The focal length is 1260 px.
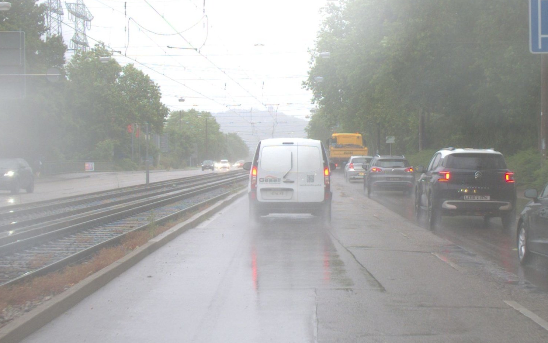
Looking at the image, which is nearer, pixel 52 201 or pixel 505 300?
pixel 505 300

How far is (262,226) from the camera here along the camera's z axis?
25279 millimetres

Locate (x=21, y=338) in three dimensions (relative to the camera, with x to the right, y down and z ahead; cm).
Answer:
(-193, 126, 970)

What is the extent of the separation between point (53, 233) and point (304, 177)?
5315mm

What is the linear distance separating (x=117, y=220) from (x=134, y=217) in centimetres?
266

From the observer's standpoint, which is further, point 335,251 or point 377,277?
point 335,251

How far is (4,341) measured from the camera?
929cm

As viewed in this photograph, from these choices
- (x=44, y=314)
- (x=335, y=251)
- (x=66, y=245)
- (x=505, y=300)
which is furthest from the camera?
(x=335, y=251)

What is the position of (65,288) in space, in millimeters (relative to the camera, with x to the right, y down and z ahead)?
(-2361, 1316, 14315)

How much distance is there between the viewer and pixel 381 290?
13.8m

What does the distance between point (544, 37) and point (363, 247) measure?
67.9ft

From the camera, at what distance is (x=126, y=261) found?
56.8ft

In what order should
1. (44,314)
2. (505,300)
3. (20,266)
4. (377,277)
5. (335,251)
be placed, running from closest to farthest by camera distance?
(44,314) < (505,300) < (377,277) < (20,266) < (335,251)

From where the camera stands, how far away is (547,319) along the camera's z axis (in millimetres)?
11620

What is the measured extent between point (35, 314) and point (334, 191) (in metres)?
13.8

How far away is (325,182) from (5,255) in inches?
303

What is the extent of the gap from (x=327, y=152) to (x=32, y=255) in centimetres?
696

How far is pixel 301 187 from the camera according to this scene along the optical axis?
25416 millimetres

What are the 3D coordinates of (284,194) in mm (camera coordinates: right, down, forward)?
(209, 465, 25420)

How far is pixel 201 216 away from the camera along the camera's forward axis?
2835 centimetres

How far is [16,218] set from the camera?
32.7 metres

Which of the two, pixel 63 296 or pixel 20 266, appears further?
pixel 20 266

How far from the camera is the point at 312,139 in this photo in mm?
25520
